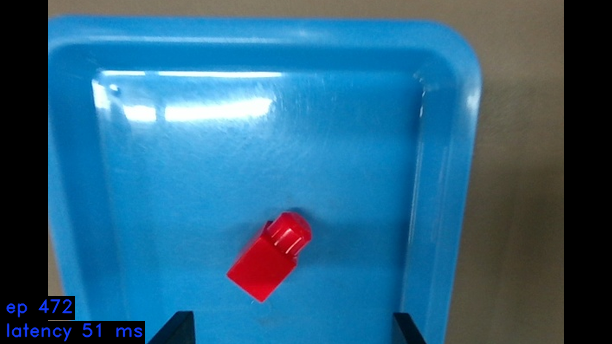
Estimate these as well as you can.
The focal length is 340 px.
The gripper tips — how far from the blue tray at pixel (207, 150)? Approx. 12.9 cm.
